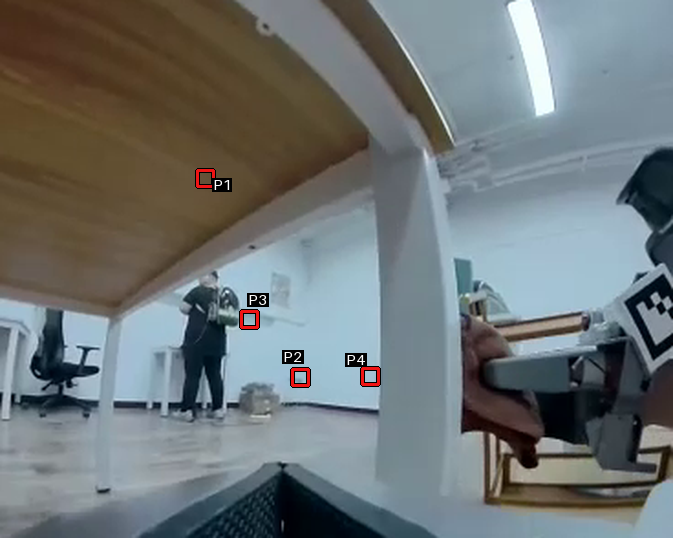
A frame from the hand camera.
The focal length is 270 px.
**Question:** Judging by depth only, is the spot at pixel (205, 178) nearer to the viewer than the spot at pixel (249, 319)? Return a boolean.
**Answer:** True

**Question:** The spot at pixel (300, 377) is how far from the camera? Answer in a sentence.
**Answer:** The camera is 440 cm from the spot at pixel (300, 377).

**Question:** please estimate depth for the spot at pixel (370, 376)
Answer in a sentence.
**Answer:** I'd estimate 378 cm.

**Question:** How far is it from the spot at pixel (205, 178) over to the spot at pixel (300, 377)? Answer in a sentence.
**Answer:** They're about 454 cm apart.

